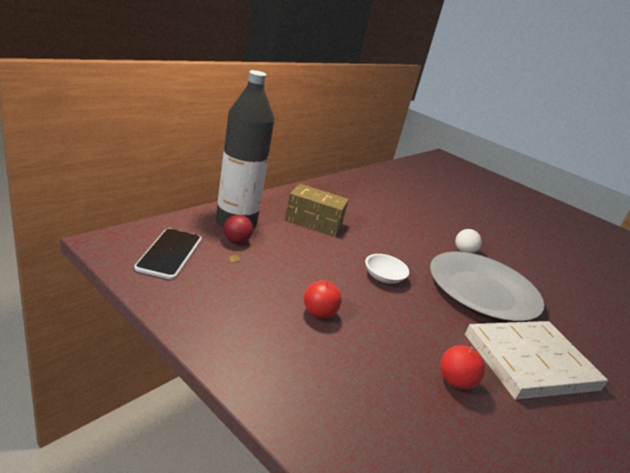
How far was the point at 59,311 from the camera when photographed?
114.3 centimetres

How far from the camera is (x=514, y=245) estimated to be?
121.7cm

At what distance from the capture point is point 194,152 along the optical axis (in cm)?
121.5

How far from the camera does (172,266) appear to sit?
837 millimetres

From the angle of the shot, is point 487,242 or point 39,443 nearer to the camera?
point 487,242

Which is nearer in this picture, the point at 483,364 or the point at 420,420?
the point at 420,420

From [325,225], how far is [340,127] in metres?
0.66

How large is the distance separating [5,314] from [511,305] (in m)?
1.64

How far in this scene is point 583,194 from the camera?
14.003ft

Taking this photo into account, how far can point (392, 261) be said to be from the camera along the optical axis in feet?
3.23

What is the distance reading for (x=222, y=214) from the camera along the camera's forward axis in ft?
3.25

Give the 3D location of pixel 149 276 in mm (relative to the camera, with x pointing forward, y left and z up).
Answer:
(813, 278, -67)

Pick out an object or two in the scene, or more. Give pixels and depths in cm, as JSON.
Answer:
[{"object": "bowl", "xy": [387, 268], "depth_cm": 98.3}]

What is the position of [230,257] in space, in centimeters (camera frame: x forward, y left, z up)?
(90.8, 15.8, -3.9)

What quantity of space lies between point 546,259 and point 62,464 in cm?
134.8

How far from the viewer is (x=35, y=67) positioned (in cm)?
86.3

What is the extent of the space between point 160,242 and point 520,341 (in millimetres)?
660

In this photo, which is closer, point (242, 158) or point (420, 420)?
point (420, 420)
